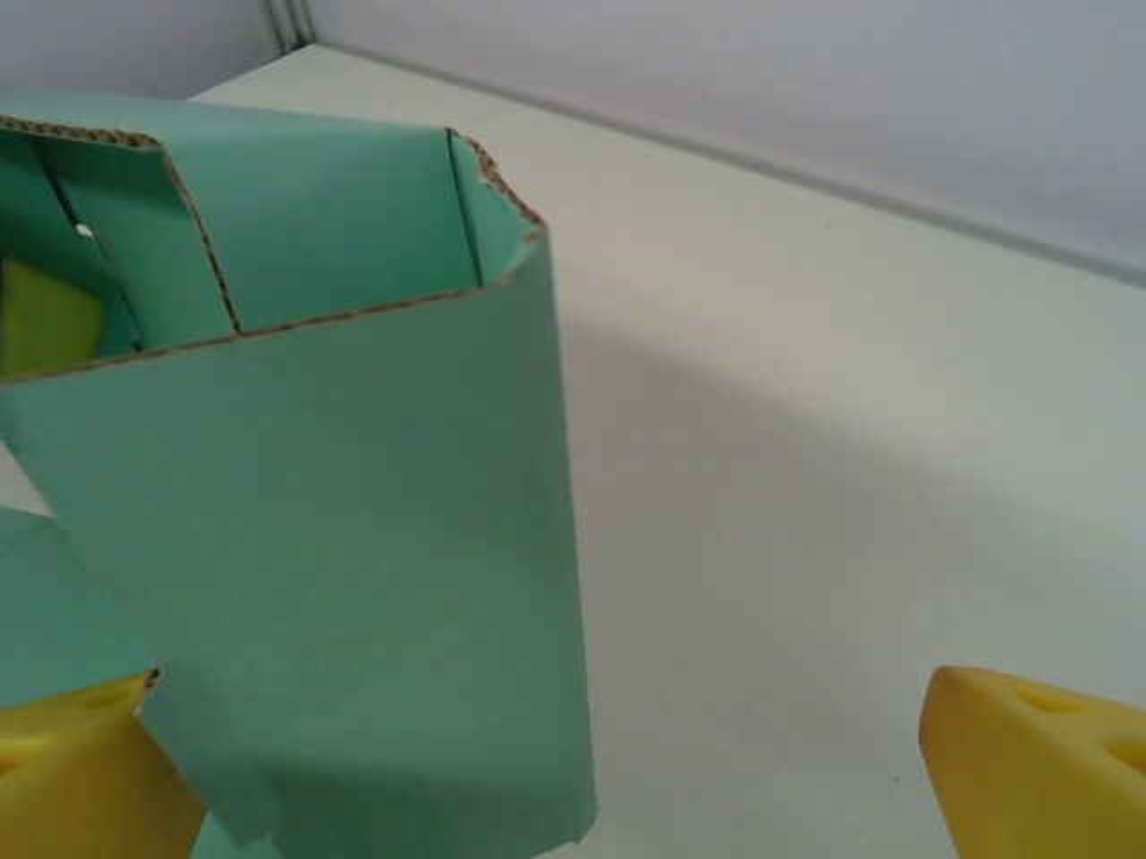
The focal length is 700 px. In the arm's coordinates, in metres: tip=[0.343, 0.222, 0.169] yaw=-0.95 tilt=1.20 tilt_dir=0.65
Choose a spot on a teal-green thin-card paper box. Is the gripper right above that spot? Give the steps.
Teal-green thin-card paper box: pixel (299, 464)
Where the gripper would land: below the picture
Gap right in the picture ≈ -0.023 m
Gap up in the picture ≈ 0.004 m
Picture right, in the arm's axes = (cos(yaw), sin(yaw)) = (cos(-0.95), sin(-0.95)) = (0.582, -0.813)
Picture up, in the arm's axes = (-sin(yaw), cos(yaw)) = (0.813, 0.582)
Move = gap right × picture right + gap up × picture up = -0.023 × (0.582, -0.813) + 0.004 × (0.813, 0.582) = (-0.010, 0.021) m
New position = tip + move = (0.343, 0.222) + (-0.010, 0.021) = (0.333, 0.243) m
Distance to move = √((-0.010)² + 0.021²) = 0.023 m
Lined up (within 0.02 m)? 0.023 ≥ 0.02, so no
